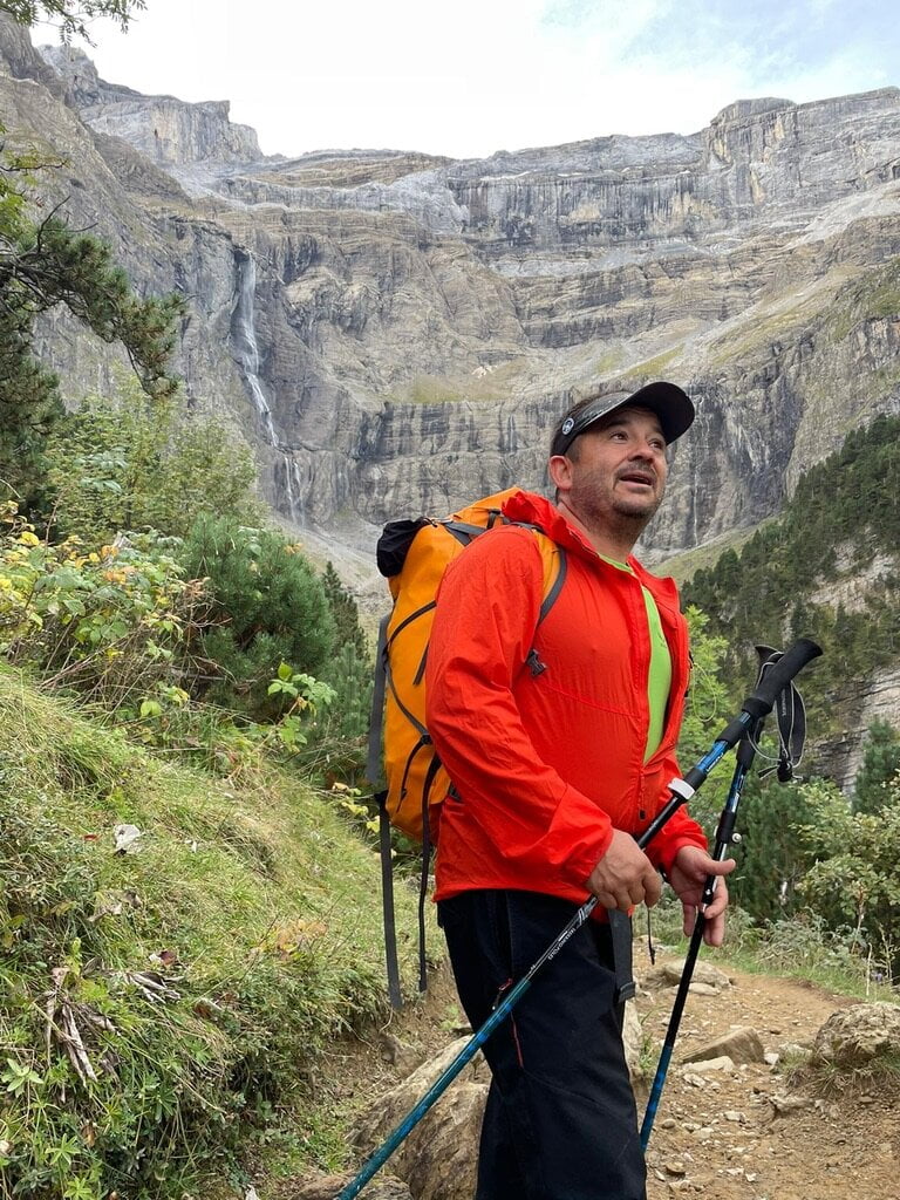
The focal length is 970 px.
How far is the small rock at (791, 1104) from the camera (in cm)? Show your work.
Endpoints: (772, 1111), (810, 1100)
Physical span ≈ 17.6 cm
Apparent span = √((810 − 772)² + (1111 − 1100)²) = 40 px
Distance = focal length × physical span ÷ apparent span = 970 × 17.6 ÷ 40 = 426.8 cm
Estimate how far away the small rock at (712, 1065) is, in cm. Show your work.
Endpoints: (682, 1066), (734, 1064)
Physical span ≈ 26.7 cm
Apparent span = √((734 − 682)² + (1066 − 1064)²) = 52 px
Distance = focal length × physical span ÷ apparent span = 970 × 26.7 ÷ 52 = 498.1 cm
